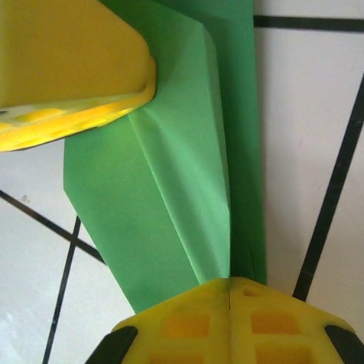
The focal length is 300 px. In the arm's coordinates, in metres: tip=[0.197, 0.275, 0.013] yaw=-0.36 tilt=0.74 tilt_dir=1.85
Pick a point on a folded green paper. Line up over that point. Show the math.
Folded green paper: at (184, 188)
Going straight down, the gripper lands at: (235, 291)
Error right in the picture ≈ -0.015 m
Error up in the picture ≈ 0.033 m
Picture right, in the arm's axes = (cos(yaw), sin(yaw)) = (cos(-0.36), sin(-0.36)) = (0.936, -0.352)
Picture up, in the arm's axes = (-sin(yaw), cos(yaw)) = (0.352, 0.936)
Move = error right * picture right + error up * picture up = -0.015 * (0.936, -0.352) + 0.033 * (0.352, 0.936) = (-0.002, 0.036) m
Target = tip + move = (0.197, 0.275) + (-0.002, 0.036) = (0.195, 0.311) m
Length of the move = sqrt((-0.002)^2 + 0.036^2) = 0.036 m
Lined up to begin with (within 0.02 m)? 0.036 >= 0.02, so no
